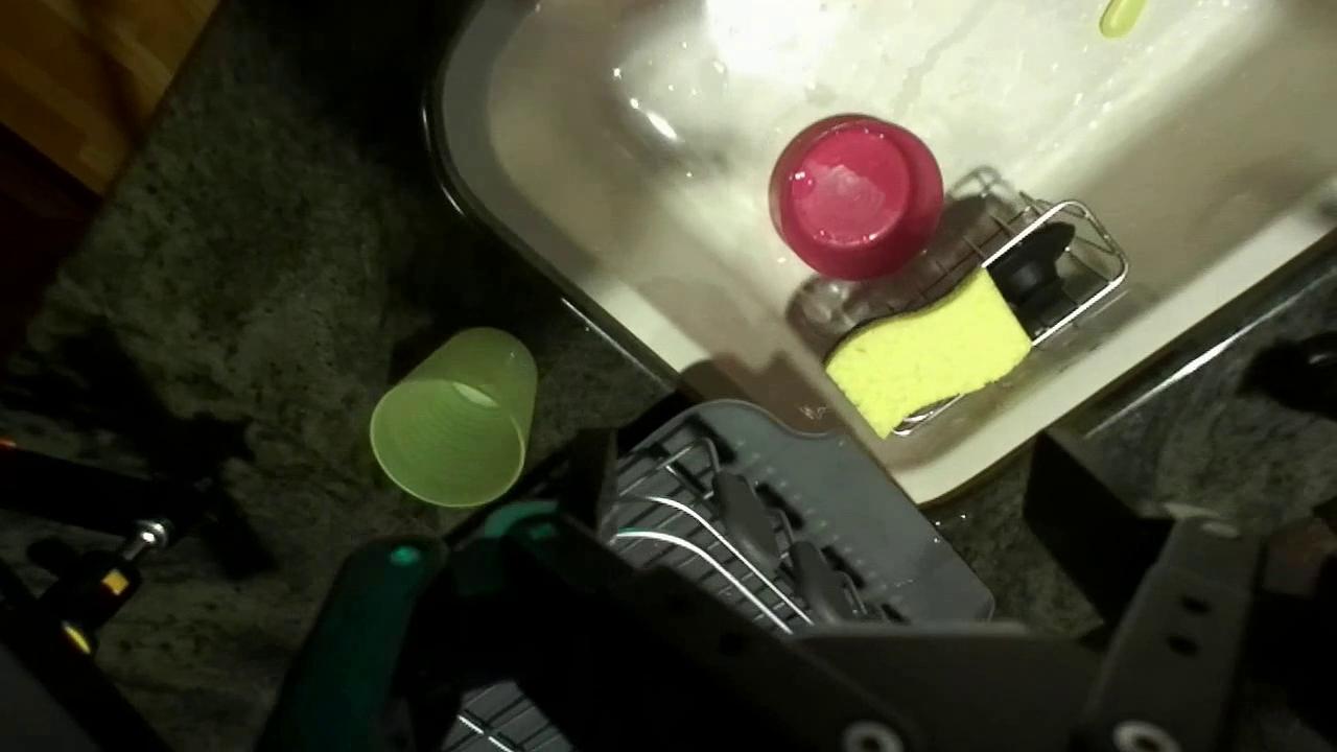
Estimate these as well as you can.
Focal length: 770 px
Please work out how wide the yellow-green cup is.
[A] 3.8 inches
[B] 7.0 inches
[A] 3.8 inches
Compute the depth of the speckled stone counter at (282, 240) in camera coordinates.
[A] 16.5 inches
[B] 34.8 inches
[C] 7.8 inches
[D] 3.7 inches
[A] 16.5 inches
Which is the more faraway one, the yellow-green cup or the dish rack?
[A] the yellow-green cup
[B] the dish rack
[B] the dish rack
Say how far the speckled stone counter is from the dish rack at (888, 526).
[A] 15.0 inches
[B] 25.4 inches
[A] 15.0 inches
